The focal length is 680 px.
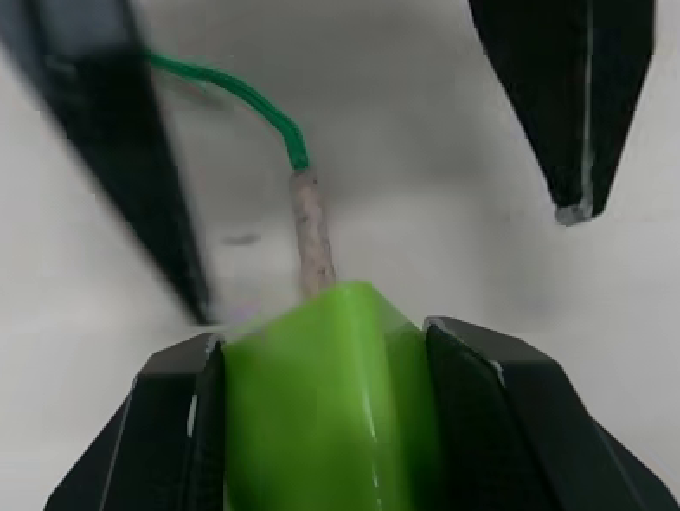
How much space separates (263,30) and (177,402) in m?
0.087

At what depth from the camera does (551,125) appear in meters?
0.085

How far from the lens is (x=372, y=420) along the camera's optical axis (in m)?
0.078

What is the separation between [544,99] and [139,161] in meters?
0.049

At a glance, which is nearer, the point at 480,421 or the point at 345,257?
the point at 480,421

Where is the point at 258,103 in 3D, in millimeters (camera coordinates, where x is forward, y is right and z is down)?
(125, -15, -28)

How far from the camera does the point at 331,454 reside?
0.079m

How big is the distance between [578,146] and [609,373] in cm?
4.3

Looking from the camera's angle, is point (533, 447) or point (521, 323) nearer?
point (533, 447)

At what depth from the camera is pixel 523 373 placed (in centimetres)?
7.7

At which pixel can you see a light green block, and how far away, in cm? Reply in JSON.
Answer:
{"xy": [331, 418], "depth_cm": 8.0}

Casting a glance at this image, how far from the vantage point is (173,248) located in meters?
0.070

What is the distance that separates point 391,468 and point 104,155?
0.046 m

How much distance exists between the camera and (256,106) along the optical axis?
0.125 metres

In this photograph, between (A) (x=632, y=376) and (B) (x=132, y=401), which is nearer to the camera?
(B) (x=132, y=401)

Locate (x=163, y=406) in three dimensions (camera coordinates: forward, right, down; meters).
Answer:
(0.071, -0.019, 0.016)

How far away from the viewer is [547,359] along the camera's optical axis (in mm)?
80

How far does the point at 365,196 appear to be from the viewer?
119 millimetres
